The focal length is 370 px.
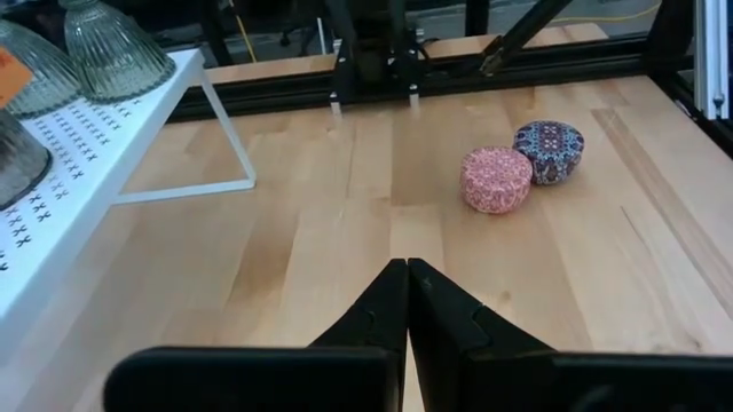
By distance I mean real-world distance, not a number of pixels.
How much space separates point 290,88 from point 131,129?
34.5 cm

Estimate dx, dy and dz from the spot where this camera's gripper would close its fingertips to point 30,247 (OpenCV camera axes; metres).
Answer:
(-0.169, -0.001, 0.063)

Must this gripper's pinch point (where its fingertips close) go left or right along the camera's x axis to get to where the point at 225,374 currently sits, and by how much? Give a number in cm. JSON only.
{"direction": "left", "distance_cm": 2.4}

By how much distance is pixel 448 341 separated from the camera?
6.5 cm

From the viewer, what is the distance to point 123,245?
393 millimetres

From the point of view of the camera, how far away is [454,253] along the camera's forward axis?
328 mm

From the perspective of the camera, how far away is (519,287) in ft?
0.971

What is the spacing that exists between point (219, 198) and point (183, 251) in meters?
0.076

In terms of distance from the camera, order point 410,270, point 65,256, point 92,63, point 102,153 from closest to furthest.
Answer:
point 410,270 < point 65,256 < point 102,153 < point 92,63

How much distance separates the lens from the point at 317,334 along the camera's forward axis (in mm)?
292

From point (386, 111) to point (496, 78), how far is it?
15.5 cm

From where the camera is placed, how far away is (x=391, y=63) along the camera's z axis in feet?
1.615

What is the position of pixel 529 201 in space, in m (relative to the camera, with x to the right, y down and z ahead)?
(0.154, -0.008, 0.357)

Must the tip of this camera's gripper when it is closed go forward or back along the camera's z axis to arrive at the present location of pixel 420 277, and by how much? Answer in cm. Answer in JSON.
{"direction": "back", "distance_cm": 1.9}

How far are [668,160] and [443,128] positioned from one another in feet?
0.767

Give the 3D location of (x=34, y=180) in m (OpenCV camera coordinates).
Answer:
(-0.190, -0.017, 0.208)

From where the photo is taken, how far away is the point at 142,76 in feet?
0.894

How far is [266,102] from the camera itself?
545mm

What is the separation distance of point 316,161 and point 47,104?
24.9 centimetres

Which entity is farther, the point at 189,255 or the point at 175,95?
the point at 189,255

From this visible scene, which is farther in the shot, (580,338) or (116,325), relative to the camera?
(116,325)

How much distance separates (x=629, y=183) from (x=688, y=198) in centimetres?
4.7

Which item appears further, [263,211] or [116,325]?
[263,211]

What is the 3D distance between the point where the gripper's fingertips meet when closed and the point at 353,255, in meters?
0.234

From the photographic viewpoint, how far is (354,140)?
0.469m

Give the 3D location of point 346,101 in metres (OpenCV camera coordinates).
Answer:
(-0.032, -0.149, 0.507)

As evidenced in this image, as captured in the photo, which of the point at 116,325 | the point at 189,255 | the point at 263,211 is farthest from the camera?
the point at 263,211
